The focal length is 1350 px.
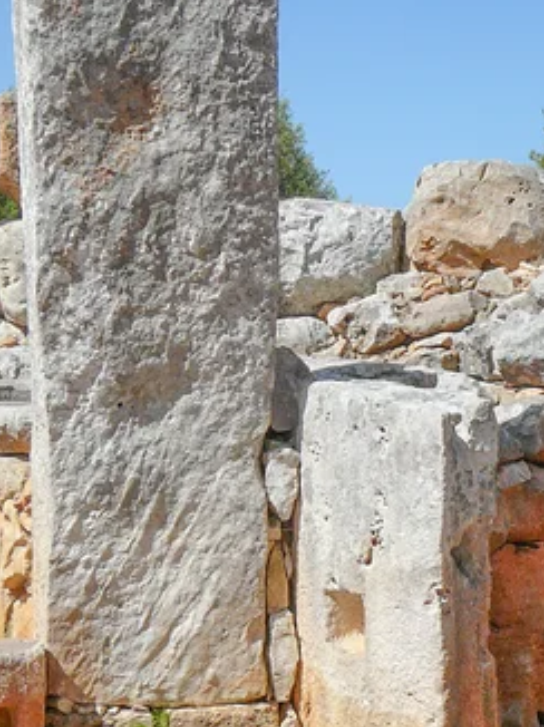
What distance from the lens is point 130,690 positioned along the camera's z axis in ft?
15.2

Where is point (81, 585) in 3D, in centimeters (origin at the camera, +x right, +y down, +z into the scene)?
(-64, 75, 459)

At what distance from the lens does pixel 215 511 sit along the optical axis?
465 cm

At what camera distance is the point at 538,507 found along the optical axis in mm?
6013

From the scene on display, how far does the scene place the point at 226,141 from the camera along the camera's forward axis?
453cm

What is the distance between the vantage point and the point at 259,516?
4679 millimetres

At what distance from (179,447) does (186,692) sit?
2.77 ft

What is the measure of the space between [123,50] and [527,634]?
124 inches

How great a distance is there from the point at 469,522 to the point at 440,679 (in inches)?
19.3

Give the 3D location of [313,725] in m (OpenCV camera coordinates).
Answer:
(0.14, 1.23, 4.61)

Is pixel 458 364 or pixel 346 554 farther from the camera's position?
pixel 458 364

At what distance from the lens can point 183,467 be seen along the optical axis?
462 cm

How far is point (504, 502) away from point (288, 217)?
88.0 inches

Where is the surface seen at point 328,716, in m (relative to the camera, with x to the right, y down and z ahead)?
(0.19, 1.17, 4.51)

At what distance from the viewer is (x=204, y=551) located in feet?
15.3

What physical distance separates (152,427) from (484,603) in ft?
4.09

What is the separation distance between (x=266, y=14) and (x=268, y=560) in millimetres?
1885

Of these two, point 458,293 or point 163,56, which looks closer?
point 163,56

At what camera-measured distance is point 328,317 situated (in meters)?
7.34

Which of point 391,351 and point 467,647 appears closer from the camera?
point 467,647

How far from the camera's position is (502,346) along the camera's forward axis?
21.4ft
